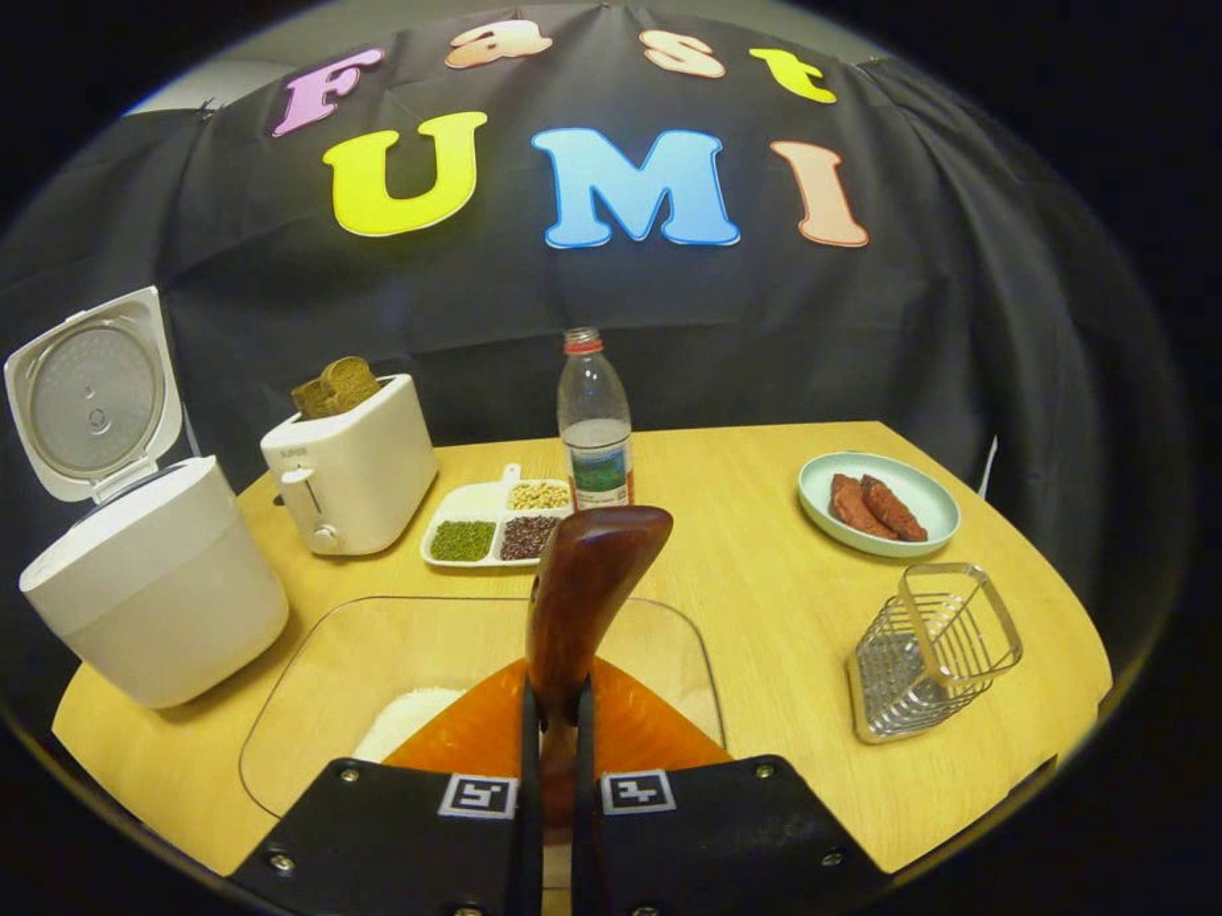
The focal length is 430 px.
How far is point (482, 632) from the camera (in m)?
0.331
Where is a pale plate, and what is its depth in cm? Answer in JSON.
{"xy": [911, 483], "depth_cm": 38.4}
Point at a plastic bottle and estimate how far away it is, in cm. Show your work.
Position in the image: (594, 420)
Edges: (559, 421), (628, 413)
Size in pixels = √((628 − 559)² + (421 − 413)²) = 69 px
Real size ≈ 5.9 cm
Depth = focal length × real size / size in pixels = 430 × 5.9 / 69 = 36.8 cm
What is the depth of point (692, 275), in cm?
62.2
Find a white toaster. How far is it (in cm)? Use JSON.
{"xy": [354, 466], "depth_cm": 40.1}
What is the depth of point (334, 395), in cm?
41.1
